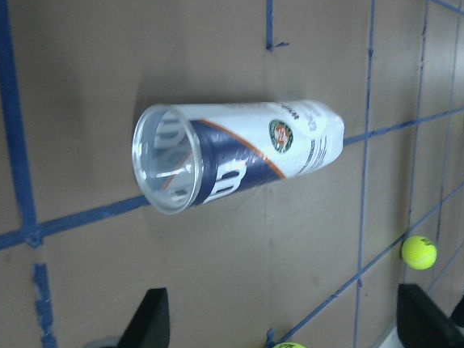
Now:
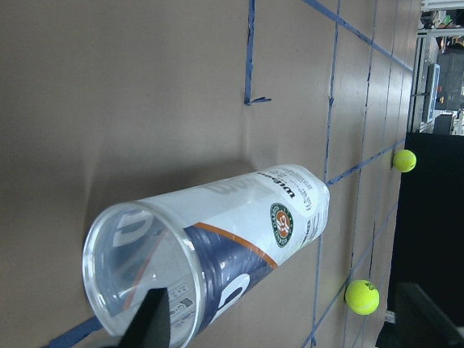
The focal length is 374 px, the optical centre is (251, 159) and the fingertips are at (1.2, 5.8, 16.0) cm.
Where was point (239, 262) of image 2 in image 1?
[235, 153]
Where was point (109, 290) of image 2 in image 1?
[150, 171]
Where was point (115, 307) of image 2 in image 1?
[154, 185]
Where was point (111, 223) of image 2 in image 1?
[152, 124]
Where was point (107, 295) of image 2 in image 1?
[148, 174]
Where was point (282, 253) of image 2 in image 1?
[282, 160]
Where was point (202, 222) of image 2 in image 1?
[205, 119]
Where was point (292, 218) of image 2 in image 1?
[292, 133]
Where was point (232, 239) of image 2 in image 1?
[229, 135]
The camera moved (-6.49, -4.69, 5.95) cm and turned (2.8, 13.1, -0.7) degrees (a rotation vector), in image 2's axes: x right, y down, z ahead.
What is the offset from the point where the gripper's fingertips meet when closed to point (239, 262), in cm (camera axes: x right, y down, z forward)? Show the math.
Match in image 1: (235, 153)
Lens distortion: small
Corrected for the turn = (235, 153) rotated by (-2.8, -13.1, 0.7) degrees = (147, 171)
Parallax in x = 147 - 239 = -92 px
Pixels from centre = 147 - 251 = -104 px
Depth = (focal length * move right - pixels from centre * move ahead) / parallax = (374 * (-6.49) - (-104) * 5.95) / (-92) = (-2427.26 - (-618.8)) / (-92) = -1808.46 / (-92) = 19.7 cm
Right of the camera = (x - centre x) * depth / focal length = (239 - 251) * 19.7 / 374 = -0.6 cm
Down from the camera = (y - centre y) * depth / focal length = (262 - 159) * 19.7 / 374 = 5.4 cm
From the fingertips = (right, down, depth) - fingertips = (-0.6, 5.4, 19.7) - (1.2, 5.8, 16.0) = (-1.8, -0.4, 3.7) cm
Would the fingertips close on that exact spot? no
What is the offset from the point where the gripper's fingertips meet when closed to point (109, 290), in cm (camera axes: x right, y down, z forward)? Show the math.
Match in image 1: (150, 171)
Lens distortion: small
Corrected for the turn = (150, 171) rotated by (-2.8, -13.1, 0.7) degrees = (50, 190)
Parallax in y = 190 - 290 = -100 px
Pixels from centre = 190 - 159 = 31 px
Depth = (focal length * move down - pixels from centre * move ahead) / parallax = (374 * (-4.69) - 31 * 5.95) / (-100) = (-1754.06 - 184.45) / (-100) = -1938.51 / (-100) = 19.4 cm
Right of the camera = (x - centre x) * depth / focal length = (109 - 251) * 19.4 / 374 = -7.4 cm
Down from the camera = (y - centre y) * depth / focal length = (290 - 159) * 19.4 / 374 = 6.8 cm
From the fingertips = (right, down, depth) - fingertips = (-7.4, 6.8, 19.4) - (1.2, 5.8, 16.0) = (-8.6, 1.0, 3.4) cm
Would the fingertips close on that exact spot? no
